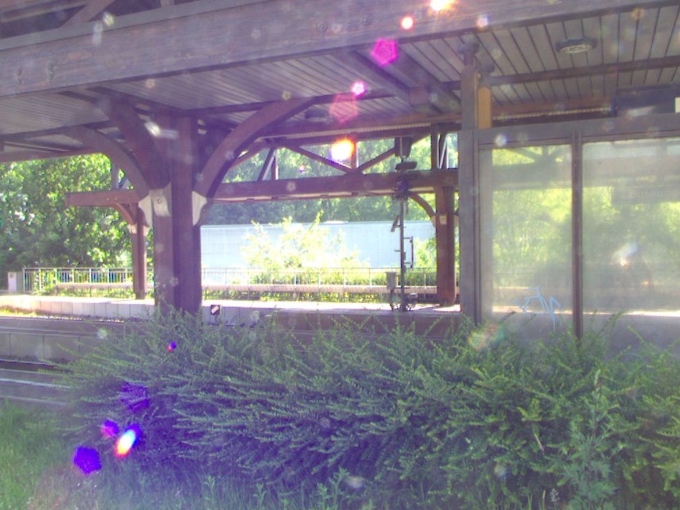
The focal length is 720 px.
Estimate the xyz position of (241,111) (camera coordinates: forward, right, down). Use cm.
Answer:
(707, -98, -137)

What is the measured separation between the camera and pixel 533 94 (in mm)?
6739

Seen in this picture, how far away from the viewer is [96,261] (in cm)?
2844

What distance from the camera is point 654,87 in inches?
265

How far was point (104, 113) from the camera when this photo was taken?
676cm

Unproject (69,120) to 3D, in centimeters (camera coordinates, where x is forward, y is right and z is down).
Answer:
(700, -275, -132)

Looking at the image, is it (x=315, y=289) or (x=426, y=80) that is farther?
(x=315, y=289)

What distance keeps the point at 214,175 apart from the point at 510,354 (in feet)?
12.2

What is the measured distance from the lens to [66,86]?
5151 millimetres

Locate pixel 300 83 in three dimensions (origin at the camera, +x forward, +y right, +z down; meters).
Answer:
(5.82, -0.33, -1.33)

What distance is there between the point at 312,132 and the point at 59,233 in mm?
24764

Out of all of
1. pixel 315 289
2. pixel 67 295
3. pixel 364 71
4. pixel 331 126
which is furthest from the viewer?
pixel 67 295

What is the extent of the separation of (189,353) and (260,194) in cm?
1599

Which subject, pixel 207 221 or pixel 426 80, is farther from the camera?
pixel 207 221

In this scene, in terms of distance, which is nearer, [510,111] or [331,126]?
[510,111]

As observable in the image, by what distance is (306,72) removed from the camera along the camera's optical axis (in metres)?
5.39

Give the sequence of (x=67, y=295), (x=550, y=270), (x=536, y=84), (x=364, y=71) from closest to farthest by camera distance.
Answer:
(x=364, y=71) → (x=536, y=84) → (x=550, y=270) → (x=67, y=295)

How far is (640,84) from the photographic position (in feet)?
21.1

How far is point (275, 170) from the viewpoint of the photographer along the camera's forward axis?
2142cm

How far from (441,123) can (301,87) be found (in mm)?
2118

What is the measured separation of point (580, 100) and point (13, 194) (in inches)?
1267

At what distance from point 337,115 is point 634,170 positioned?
3.48 m

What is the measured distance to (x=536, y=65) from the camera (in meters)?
5.53
